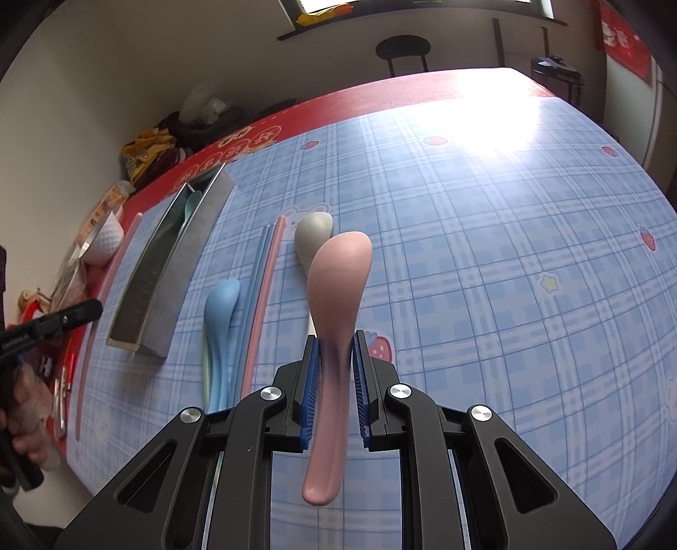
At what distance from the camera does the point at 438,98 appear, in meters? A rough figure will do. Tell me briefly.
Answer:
The distance from the camera to the point at 438,98 is 0.33 m.
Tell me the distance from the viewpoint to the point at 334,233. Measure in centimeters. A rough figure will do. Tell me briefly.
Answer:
In this image, the depth of the point at 334,233 is roughly 23 cm.
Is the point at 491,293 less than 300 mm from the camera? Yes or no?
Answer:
Yes.
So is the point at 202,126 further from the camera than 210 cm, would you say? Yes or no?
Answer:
No.
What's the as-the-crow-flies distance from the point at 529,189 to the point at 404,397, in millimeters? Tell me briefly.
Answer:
Measured point to point, the point at 529,189 and the point at 404,397 are 228 mm apart.
